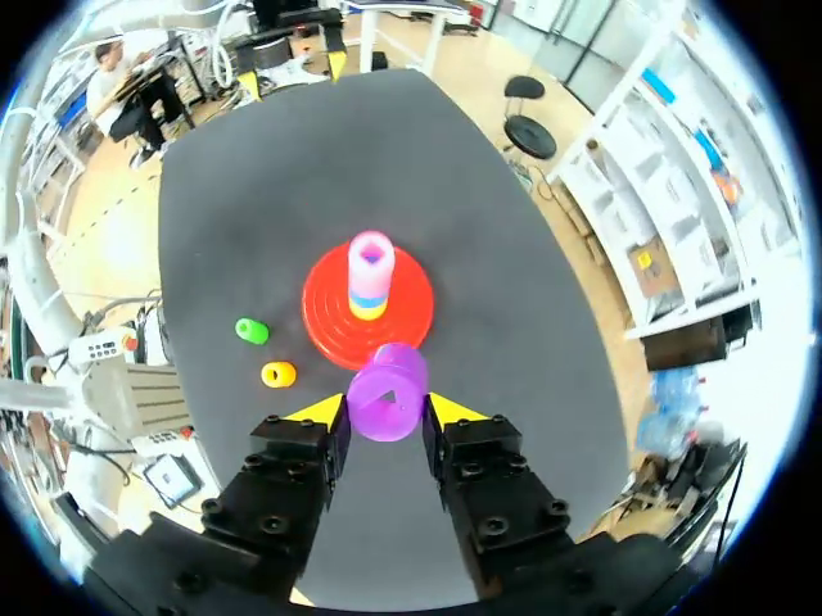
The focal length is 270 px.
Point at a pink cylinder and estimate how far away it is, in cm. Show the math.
Pixel: (373, 265)
Opposite edges: (348, 265), (393, 265)
Size in pixels = 393 - 348 = 45 px
Physical size ~ 3.5 cm
Depth = focal length * physical size / size in pixels = 270 * 3.5 / 45 = 21.0 cm
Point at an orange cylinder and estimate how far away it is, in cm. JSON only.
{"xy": [278, 375], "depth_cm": 27.5}
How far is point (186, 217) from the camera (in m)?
0.36
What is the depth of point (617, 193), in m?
1.02
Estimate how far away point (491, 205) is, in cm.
42.5
